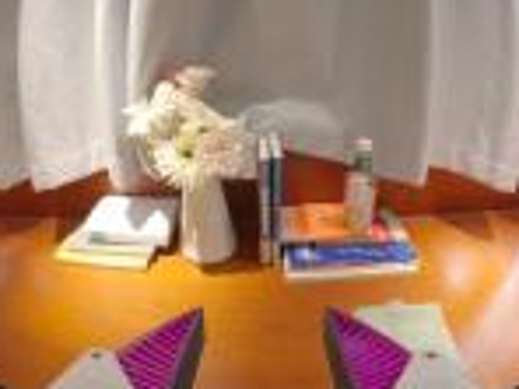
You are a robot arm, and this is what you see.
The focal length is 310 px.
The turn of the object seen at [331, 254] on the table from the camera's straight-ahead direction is 87°.
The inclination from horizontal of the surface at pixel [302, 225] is 2°.
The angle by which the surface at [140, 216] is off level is 8°.
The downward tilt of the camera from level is 27°.
